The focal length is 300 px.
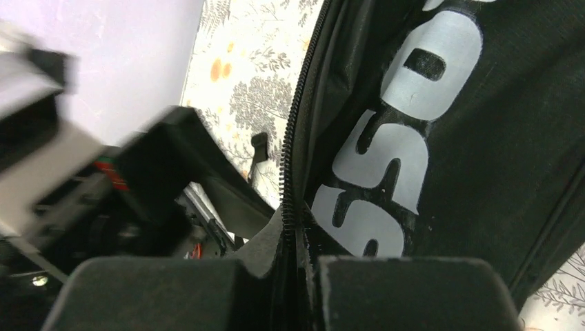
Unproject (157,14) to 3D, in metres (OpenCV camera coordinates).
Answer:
(-0.293, -0.328, 0.628)

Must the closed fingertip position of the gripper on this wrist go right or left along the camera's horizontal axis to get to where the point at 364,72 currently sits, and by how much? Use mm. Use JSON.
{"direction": "right", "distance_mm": 43}

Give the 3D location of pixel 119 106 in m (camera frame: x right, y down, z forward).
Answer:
(-0.394, -0.139, 0.661)

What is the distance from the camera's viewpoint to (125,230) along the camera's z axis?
158 mm

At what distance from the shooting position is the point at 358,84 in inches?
7.07

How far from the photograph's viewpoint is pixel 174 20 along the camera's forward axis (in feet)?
2.140

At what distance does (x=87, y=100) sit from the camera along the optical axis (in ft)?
2.038

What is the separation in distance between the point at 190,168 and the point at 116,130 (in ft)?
2.005

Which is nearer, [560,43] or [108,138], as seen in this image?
[560,43]

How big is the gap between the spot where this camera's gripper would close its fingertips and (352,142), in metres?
0.064

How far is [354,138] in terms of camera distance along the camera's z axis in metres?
0.188

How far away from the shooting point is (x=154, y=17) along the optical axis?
62.7 cm

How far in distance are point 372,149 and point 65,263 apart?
174mm

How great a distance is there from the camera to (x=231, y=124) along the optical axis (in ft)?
1.573

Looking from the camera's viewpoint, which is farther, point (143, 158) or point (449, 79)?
point (449, 79)

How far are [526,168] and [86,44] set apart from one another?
72.2cm

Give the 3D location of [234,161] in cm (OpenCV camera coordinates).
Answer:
(-9.6, -1.2, 47.0)

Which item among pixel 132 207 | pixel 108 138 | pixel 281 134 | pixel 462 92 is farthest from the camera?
pixel 108 138

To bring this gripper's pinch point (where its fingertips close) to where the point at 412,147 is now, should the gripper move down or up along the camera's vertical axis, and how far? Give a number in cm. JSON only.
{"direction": "up", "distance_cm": 3.2}

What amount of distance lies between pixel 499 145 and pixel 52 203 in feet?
0.809

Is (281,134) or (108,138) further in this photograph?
(108,138)

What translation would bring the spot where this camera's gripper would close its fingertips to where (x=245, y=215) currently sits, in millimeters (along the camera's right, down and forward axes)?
(-32, 12, 46)

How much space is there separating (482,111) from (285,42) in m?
0.277

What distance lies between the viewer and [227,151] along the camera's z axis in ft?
1.594

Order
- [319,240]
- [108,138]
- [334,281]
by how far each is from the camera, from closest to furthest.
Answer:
[334,281] < [319,240] < [108,138]

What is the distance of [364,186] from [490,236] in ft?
0.284

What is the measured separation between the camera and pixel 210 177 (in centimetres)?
18.4
